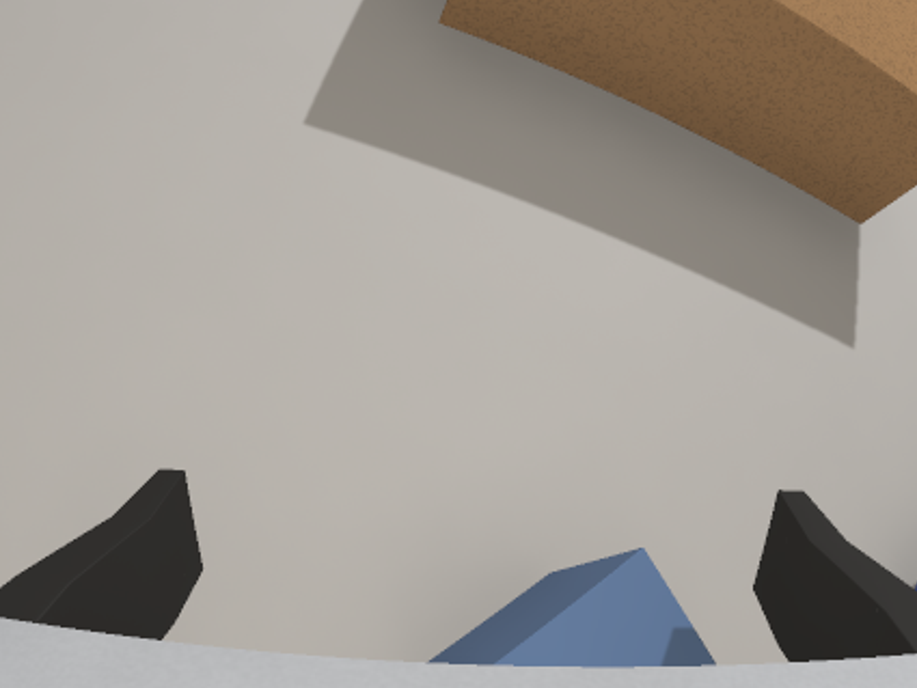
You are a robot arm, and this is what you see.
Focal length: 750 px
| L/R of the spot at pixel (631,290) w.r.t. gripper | right |
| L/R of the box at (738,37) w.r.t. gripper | right |
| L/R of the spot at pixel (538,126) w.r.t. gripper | right |
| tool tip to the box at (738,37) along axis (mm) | 124 |
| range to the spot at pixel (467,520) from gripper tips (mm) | 44 |
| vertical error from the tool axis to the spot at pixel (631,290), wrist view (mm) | up: 20 |
